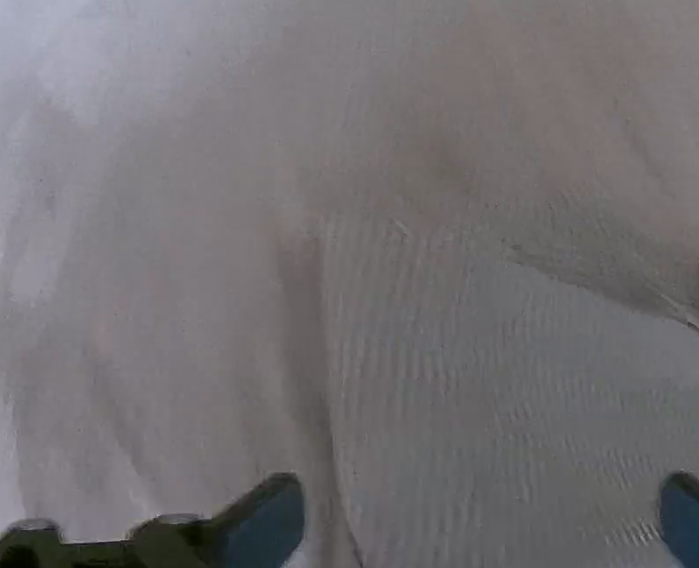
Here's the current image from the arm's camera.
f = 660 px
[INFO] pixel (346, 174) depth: 0.190 metres
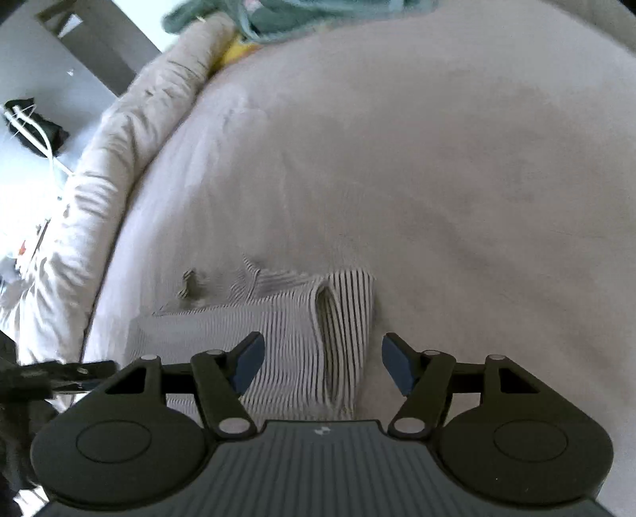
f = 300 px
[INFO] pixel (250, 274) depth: 0.304 metres
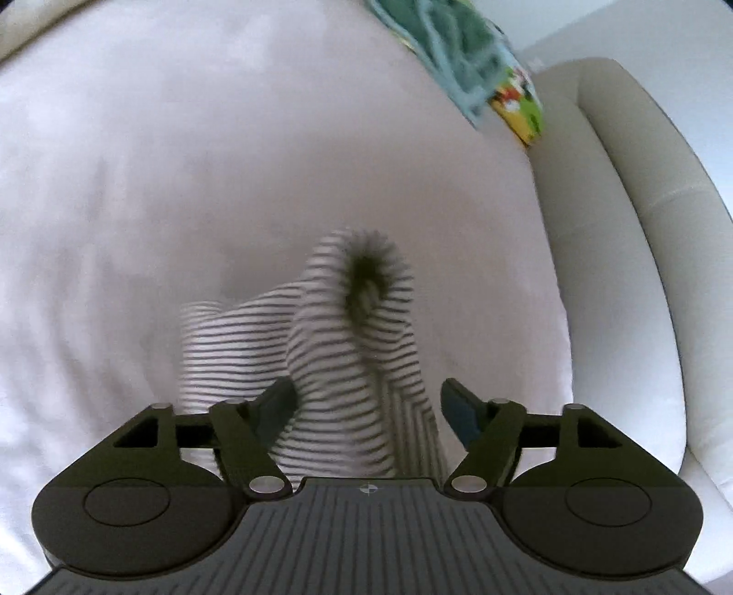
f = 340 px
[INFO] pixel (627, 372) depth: 0.653 metres
